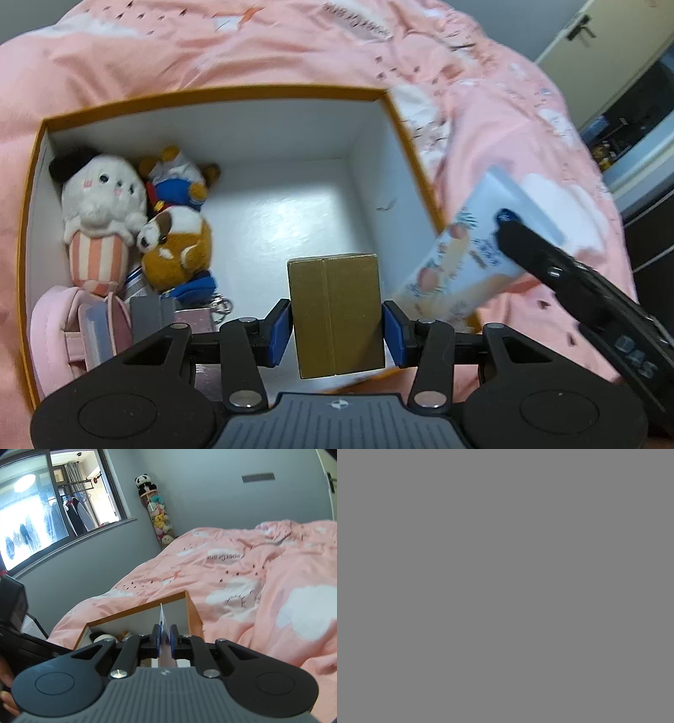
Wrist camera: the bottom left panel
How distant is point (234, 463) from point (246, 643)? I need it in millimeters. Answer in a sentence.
The 3D distance between point (246, 643) and point (234, 463) comes to 1899 mm.
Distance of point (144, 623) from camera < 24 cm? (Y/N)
N
